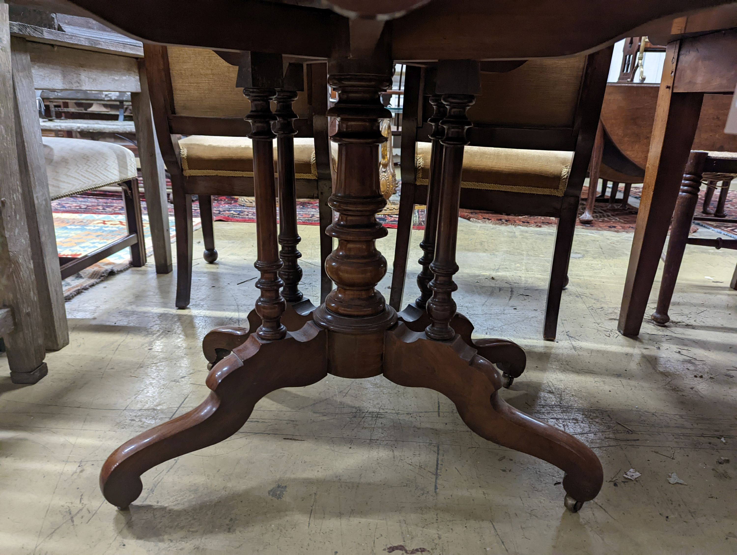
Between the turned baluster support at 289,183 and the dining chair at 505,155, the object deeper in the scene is the dining chair.
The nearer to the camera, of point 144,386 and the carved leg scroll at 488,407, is the carved leg scroll at 488,407.
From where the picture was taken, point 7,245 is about 1.25 m away.
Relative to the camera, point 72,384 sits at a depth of 1.29 m.
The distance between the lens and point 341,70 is 0.93 m.
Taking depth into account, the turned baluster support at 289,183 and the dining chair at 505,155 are 0.54 m apart.
